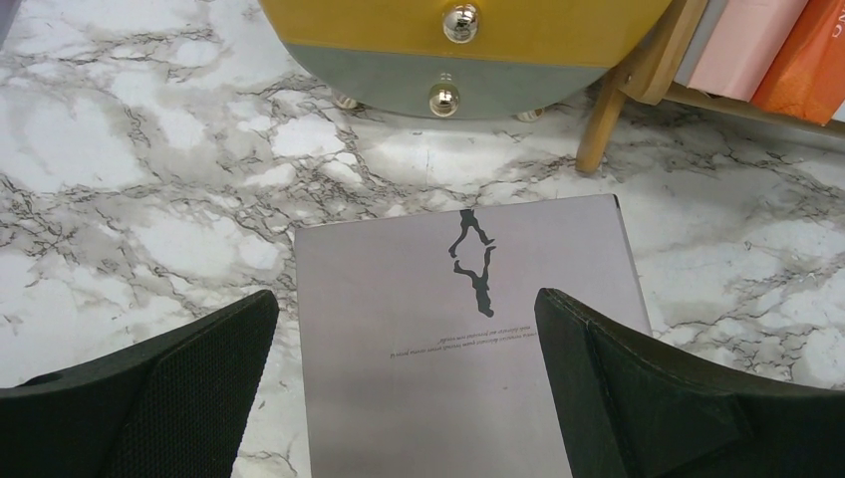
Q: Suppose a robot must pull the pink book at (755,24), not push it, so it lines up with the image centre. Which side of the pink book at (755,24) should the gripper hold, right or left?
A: Left.
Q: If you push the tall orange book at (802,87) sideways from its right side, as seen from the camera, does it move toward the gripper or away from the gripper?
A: Toward the gripper.
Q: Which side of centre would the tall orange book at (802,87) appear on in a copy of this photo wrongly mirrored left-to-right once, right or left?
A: Left.
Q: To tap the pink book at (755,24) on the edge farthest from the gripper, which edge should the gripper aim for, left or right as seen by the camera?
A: Right.
